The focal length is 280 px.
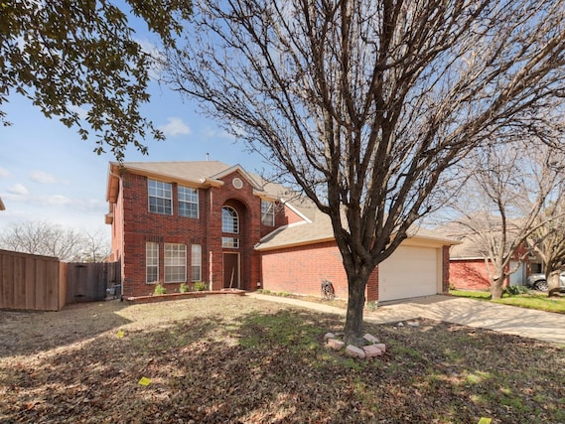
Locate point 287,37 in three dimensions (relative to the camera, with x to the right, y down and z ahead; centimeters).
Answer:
(9, -279, 443)

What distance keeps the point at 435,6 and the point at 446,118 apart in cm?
192

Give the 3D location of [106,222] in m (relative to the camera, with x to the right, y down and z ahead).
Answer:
(-13.66, 0.86, 22.19)

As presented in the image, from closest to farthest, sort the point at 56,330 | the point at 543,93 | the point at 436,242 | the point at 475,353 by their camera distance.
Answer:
the point at 543,93 → the point at 475,353 → the point at 56,330 → the point at 436,242

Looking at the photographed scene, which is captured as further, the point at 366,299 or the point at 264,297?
the point at 264,297

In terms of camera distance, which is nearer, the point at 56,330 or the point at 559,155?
the point at 56,330

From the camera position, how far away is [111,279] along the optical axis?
14.2m

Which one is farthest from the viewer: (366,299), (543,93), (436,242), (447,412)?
(436,242)

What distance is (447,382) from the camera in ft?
13.0

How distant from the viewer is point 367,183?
537 cm

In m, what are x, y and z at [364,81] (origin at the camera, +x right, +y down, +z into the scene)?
(1.33, -2.08, 4.38)

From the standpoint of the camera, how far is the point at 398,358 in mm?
4677

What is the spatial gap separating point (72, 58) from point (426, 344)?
7.97 meters

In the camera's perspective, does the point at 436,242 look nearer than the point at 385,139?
No

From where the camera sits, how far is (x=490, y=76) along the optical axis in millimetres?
4188

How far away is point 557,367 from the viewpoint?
15.2ft

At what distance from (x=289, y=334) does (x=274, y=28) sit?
5629 millimetres

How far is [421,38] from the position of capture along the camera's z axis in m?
3.61

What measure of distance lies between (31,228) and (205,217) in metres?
29.5

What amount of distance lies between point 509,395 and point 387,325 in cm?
366

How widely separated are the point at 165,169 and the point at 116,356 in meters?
10.1

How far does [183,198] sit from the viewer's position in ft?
45.7

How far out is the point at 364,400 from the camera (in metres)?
3.46
